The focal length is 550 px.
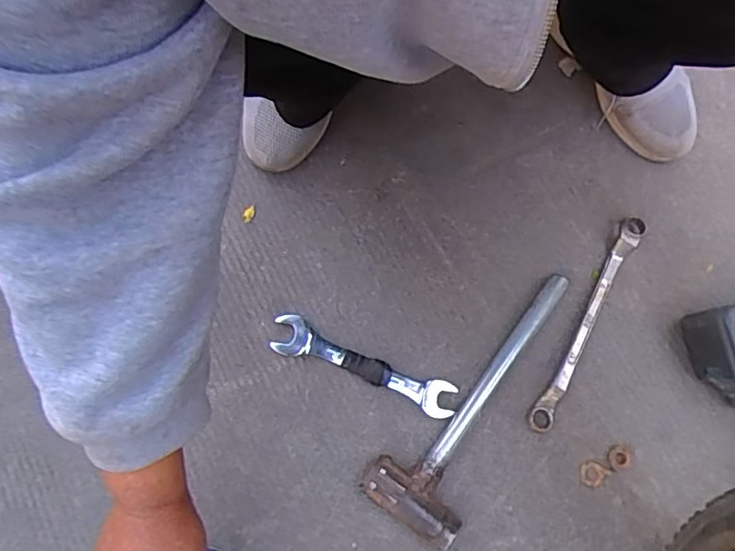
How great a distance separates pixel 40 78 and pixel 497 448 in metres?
0.493

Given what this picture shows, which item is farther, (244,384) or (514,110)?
(514,110)

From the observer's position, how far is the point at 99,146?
0.789 ft

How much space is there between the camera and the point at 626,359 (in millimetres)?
573

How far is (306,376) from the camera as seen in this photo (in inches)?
22.75

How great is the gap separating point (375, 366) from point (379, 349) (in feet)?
0.086

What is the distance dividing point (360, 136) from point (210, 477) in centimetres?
39.9

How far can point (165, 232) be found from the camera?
0.278m

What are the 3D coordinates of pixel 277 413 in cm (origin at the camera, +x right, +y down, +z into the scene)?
(-9.1, 14.1, 56.9)

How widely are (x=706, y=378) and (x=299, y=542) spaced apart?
43.2cm

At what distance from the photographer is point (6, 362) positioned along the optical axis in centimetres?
60.5

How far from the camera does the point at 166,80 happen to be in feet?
0.735

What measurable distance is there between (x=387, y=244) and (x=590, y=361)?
0.247 metres

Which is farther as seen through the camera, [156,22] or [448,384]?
[448,384]

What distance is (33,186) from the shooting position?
0.798 ft

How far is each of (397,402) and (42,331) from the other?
352 millimetres

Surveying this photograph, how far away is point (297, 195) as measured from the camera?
63.1cm

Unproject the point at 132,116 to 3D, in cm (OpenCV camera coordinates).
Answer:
(-10.0, -6.8, 23.8)

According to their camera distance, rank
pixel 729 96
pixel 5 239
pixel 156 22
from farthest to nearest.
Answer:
pixel 729 96 > pixel 5 239 > pixel 156 22

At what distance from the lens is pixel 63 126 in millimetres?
229

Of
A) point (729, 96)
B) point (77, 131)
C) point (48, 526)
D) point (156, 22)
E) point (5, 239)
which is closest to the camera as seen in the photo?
point (156, 22)

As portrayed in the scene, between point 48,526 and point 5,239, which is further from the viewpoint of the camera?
point 48,526

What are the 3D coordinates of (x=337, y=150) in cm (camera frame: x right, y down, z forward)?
(-3.5, -14.5, 64.2)
